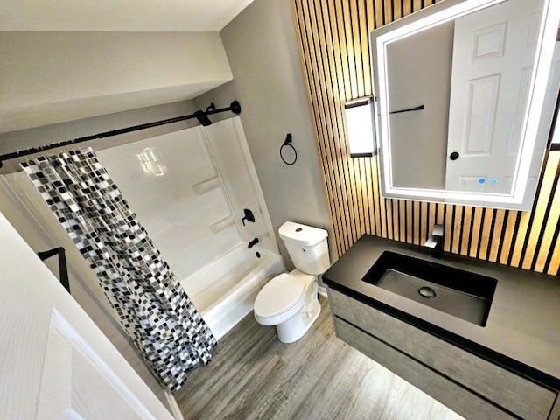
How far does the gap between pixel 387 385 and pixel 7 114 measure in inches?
106

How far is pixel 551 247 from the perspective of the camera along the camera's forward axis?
1.02 m

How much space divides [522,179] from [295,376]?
176 centimetres

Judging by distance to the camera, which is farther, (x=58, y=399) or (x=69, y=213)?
(x=69, y=213)

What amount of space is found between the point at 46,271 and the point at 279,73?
1613mm

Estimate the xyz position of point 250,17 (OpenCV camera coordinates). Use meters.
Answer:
(-0.20, -1.28, 1.58)

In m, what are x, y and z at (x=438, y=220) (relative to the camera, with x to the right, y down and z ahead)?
(0.88, 0.06, 1.30)

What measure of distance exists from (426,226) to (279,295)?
3.84 ft

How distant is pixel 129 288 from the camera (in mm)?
1569

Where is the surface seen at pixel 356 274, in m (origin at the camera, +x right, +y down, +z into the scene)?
(0.44, 0.37, 1.37)

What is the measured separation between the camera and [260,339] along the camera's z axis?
204cm

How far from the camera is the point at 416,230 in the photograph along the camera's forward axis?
1.41 metres

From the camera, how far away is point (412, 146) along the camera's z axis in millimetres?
1263

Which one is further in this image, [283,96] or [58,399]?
[283,96]

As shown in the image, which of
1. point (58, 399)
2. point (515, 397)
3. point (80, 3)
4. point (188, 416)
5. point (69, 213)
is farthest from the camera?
point (188, 416)

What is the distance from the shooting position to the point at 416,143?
1.24m

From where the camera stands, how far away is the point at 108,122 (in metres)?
2.06

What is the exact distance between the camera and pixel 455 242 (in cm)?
129

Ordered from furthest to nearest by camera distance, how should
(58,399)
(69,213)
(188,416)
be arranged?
1. (188,416)
2. (69,213)
3. (58,399)

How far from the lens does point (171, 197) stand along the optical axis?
2402mm

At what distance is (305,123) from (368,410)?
6.14 feet

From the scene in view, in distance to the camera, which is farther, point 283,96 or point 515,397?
point 283,96

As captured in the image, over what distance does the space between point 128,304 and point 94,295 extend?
0.26 metres
